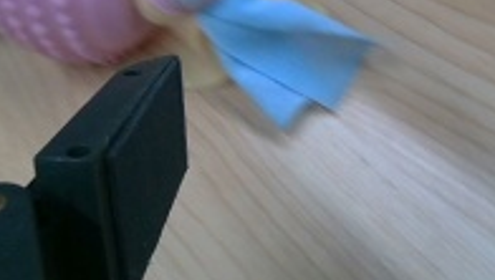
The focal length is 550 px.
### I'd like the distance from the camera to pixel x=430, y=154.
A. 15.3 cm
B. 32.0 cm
A

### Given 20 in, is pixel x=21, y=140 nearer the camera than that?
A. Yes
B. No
A

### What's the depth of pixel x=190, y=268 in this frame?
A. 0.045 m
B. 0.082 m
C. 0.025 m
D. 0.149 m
D

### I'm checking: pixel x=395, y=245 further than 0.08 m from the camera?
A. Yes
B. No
A

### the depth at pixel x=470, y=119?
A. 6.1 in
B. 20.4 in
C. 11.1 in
A

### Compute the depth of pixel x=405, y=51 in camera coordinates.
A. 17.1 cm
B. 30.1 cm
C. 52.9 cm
A

